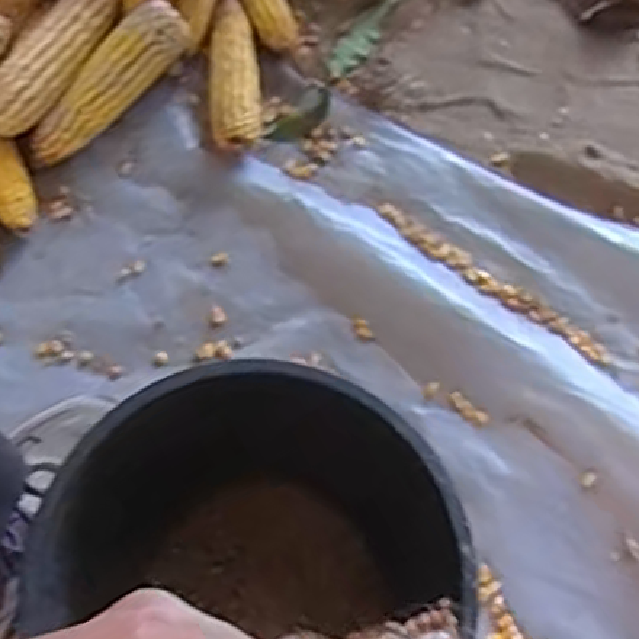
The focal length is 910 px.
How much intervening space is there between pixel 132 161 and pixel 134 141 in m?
0.018

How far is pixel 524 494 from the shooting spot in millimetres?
666

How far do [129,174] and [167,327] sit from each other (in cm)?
13.9

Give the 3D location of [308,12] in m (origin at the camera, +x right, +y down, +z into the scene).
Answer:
(-0.010, -0.273, 0.803)

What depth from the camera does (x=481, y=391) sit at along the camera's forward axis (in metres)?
0.693

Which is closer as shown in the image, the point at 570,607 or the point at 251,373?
the point at 251,373

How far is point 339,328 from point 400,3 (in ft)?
0.974

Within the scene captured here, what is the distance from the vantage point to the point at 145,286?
71.5 cm

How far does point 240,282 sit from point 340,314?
8.3 centimetres

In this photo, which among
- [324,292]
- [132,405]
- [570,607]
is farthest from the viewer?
[324,292]

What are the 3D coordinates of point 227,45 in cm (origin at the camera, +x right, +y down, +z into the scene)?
(-7.7, -22.8, 75.2)

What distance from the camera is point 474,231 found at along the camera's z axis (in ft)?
2.432

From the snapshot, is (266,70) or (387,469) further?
(266,70)

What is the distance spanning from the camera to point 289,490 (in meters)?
0.657

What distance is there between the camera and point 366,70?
0.774 metres

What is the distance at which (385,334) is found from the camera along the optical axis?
71.3cm

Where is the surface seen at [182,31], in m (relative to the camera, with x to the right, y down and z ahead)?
(-0.108, -0.226, 0.710)

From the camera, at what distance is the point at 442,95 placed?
2.528 feet

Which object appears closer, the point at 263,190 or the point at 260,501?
the point at 260,501

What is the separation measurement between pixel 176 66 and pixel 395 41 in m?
0.191

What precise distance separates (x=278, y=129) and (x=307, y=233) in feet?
0.320

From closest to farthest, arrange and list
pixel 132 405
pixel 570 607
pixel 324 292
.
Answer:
pixel 132 405, pixel 570 607, pixel 324 292

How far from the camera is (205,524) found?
0.656 m
